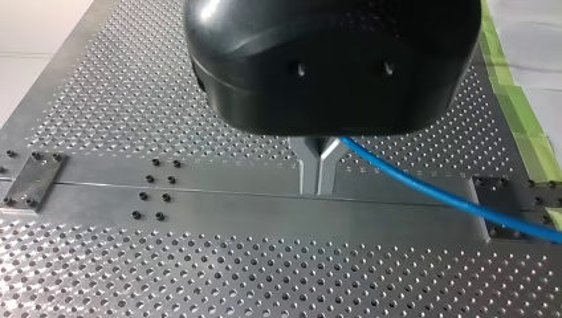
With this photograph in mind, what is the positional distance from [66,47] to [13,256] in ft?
1.450

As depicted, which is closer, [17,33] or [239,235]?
[239,235]

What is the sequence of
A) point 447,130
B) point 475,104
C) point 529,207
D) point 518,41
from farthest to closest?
point 518,41 > point 475,104 > point 447,130 > point 529,207

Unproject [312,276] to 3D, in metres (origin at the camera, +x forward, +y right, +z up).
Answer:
(0.471, 0.031, -0.122)

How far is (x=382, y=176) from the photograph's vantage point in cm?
56.7

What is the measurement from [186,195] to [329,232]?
19.7 centimetres

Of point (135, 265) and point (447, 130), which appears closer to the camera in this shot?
point (135, 265)

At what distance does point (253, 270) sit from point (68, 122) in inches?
15.34

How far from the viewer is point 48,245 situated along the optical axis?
492 mm

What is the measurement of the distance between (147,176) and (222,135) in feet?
0.413

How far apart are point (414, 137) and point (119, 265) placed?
448 mm

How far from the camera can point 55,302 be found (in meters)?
0.447

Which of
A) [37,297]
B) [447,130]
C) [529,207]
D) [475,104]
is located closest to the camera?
[37,297]

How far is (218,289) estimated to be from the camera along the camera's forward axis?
460mm

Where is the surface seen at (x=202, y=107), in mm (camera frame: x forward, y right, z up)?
(655, -136, 103)

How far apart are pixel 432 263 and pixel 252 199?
9.40 inches

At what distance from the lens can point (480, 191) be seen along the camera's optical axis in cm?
54.8

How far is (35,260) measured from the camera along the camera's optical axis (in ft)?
1.572

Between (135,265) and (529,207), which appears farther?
(529,207)

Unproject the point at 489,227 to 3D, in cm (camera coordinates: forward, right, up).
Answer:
(51.0, 25.7, -7.0)

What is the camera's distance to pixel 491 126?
2.085 ft

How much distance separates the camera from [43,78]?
0.697m

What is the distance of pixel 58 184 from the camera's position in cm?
55.0
